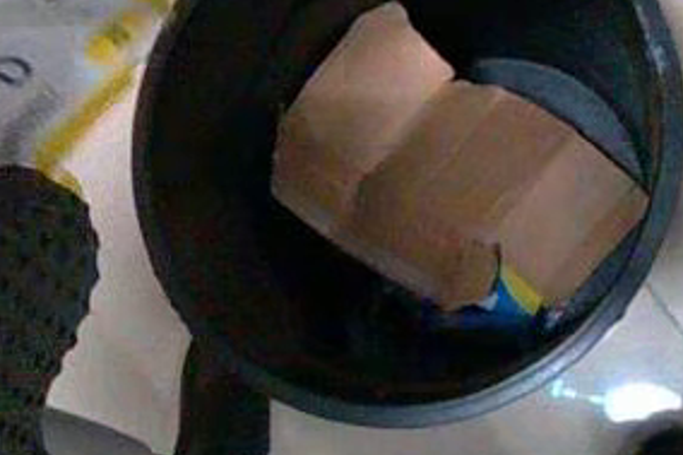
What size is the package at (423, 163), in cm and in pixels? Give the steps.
True span: about 20.4 cm
Edge pixels: (309, 82), (585, 279)
Span in the image = sqrt((585 - 309)^2 + (279 - 82)^2) = 339 px
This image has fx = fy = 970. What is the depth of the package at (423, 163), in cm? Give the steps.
Distance = focal length * true span / span in the image = 970 * 20.4 / 339 = 58.4 cm
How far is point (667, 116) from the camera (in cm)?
38.9
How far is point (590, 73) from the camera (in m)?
0.598
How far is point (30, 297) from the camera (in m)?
0.086
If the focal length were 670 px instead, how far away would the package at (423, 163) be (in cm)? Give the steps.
Distance = focal length * true span / span in the image = 670 * 20.4 / 339 = 40.3 cm
